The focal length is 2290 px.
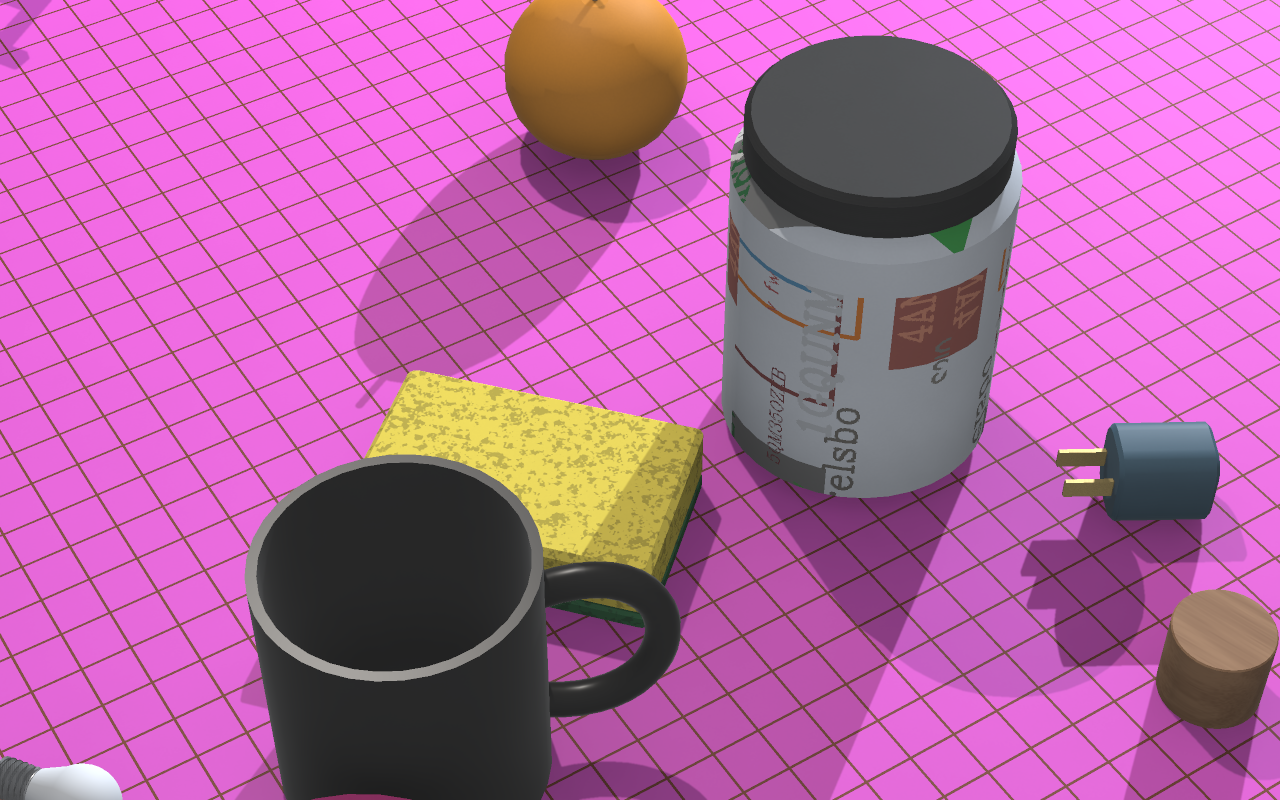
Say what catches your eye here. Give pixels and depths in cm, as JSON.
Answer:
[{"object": "jar", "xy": [867, 263], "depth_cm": 64.3}, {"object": "charger", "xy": [1150, 471], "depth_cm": 69.4}]

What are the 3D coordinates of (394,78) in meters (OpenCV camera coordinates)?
(-0.093, -0.122, 0.872)

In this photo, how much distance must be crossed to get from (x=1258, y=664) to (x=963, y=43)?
1.081ft

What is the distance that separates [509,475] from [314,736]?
0.424 ft

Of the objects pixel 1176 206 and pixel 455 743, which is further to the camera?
pixel 1176 206

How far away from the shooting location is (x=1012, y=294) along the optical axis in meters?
0.787

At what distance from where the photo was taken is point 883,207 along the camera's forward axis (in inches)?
24.92

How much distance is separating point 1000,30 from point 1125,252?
0.437 feet

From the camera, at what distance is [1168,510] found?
27.75 inches

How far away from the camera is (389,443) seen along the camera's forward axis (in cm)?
70.1

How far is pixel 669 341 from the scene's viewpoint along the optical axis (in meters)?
0.771

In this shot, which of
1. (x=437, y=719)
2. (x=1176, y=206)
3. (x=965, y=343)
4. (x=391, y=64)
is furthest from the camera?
(x=391, y=64)

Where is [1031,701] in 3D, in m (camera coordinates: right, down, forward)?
(0.114, 0.087, 0.665)

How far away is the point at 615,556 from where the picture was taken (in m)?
0.670

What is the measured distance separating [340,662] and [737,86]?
310 mm

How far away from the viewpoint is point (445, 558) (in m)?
0.641

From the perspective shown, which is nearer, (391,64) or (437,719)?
(437,719)

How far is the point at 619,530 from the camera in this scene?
2.220ft
